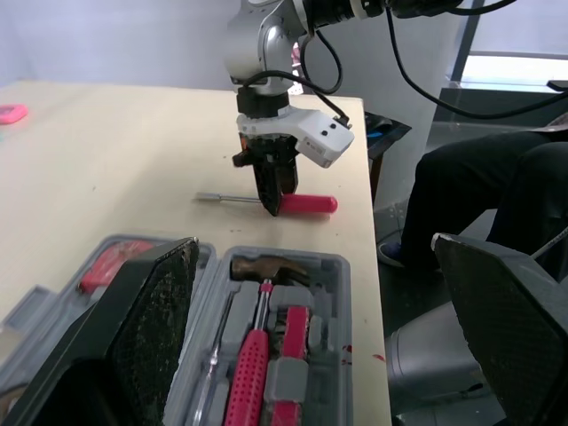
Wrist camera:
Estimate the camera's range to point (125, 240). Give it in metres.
Approximately 0.345 m.
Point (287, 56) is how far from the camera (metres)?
About 0.306 m.
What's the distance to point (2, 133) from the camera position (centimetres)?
57.4 cm, roughly.
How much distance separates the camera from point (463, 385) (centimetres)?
37.4 cm or so.
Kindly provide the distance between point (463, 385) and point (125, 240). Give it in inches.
Roughly 15.3 in.
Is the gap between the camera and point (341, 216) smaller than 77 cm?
yes
